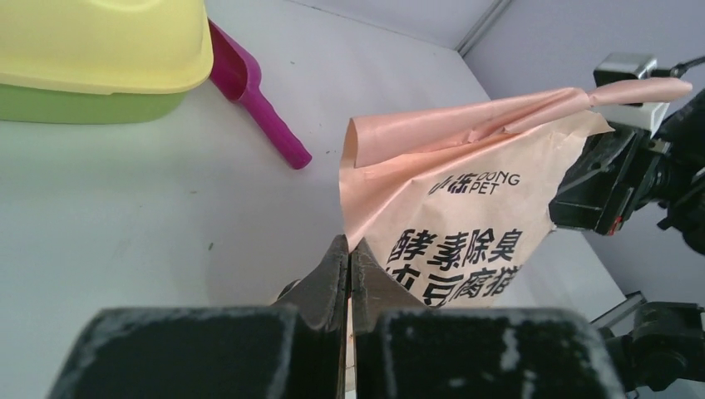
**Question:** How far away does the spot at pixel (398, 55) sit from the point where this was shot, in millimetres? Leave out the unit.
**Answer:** 766

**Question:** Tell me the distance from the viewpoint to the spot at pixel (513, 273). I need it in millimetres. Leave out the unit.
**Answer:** 201

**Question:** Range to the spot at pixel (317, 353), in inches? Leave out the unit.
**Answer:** 1.9

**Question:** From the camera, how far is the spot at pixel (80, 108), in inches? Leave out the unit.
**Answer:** 12.3

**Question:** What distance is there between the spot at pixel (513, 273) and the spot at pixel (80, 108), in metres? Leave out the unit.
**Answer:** 0.372

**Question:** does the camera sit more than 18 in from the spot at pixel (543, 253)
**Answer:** yes

